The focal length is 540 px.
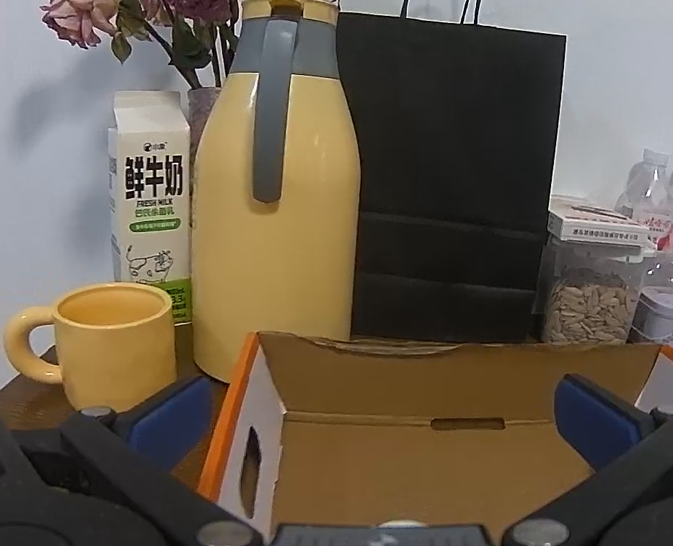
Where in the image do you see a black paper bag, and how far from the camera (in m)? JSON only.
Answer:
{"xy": [453, 190], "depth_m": 0.514}

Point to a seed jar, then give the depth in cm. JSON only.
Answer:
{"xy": [594, 294], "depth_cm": 50.9}

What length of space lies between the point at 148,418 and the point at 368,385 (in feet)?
0.93

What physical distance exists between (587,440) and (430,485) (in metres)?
0.23

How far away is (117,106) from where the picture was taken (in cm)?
46.8

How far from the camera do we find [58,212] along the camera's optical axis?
685 mm

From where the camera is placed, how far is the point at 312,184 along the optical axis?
0.39 m

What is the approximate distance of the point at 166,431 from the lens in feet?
0.38

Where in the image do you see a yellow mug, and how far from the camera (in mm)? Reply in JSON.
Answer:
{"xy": [110, 345], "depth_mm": 347}

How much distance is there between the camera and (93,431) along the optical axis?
8.7 cm

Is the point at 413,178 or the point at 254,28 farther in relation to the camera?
the point at 413,178

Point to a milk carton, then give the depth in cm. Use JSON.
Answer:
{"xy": [150, 204], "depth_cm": 48.7}

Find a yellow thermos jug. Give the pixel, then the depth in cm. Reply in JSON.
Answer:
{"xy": [276, 212], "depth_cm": 38.4}

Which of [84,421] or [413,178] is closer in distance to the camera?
[84,421]

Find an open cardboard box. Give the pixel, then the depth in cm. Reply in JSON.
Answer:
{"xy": [446, 363], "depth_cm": 37.6}

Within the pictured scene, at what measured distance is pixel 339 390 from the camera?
0.38m

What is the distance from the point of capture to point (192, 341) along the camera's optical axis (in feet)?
1.65

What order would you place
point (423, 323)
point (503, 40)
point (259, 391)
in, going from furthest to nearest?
point (423, 323), point (503, 40), point (259, 391)

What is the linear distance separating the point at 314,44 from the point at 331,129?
0.223 ft

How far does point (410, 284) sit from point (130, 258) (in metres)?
0.28

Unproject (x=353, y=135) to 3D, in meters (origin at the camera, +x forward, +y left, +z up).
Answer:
(0.423, -0.013, 0.110)

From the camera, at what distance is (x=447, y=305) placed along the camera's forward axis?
1.770 ft

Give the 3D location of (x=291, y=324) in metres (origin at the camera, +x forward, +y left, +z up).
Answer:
(0.415, 0.035, -0.040)
